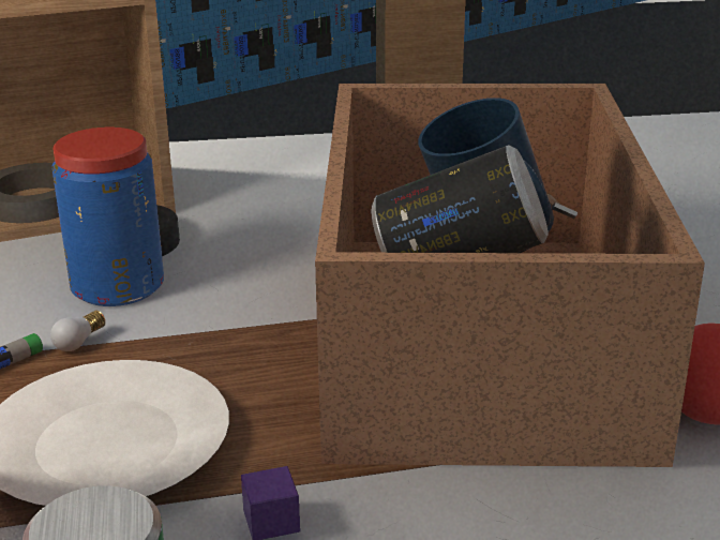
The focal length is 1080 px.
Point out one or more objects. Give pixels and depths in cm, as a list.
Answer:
- jar (108, 215): 97.3 cm
- bulb (75, 330): 93.6 cm

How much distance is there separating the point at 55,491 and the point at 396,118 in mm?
497

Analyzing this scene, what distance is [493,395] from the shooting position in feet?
2.544

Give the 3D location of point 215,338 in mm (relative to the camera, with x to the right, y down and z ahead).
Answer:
(-129, 61, 968)

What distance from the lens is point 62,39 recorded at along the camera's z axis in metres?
1.225

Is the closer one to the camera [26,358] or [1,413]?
[1,413]

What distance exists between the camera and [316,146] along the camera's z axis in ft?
4.537

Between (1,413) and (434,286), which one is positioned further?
(1,413)

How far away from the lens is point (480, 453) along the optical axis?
0.800 metres

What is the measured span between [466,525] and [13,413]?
0.362m

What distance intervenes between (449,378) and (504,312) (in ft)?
0.214

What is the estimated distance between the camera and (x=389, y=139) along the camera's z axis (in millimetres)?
1076

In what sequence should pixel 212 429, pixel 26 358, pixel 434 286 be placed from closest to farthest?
pixel 434 286 → pixel 212 429 → pixel 26 358

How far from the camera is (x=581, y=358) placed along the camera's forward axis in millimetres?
759

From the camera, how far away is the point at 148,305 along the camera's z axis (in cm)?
102.2

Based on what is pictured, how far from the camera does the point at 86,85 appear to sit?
125.7 centimetres

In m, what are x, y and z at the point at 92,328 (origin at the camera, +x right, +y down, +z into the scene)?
(-0.236, 0.052, 0.958)

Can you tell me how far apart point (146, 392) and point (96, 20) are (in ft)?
1.749
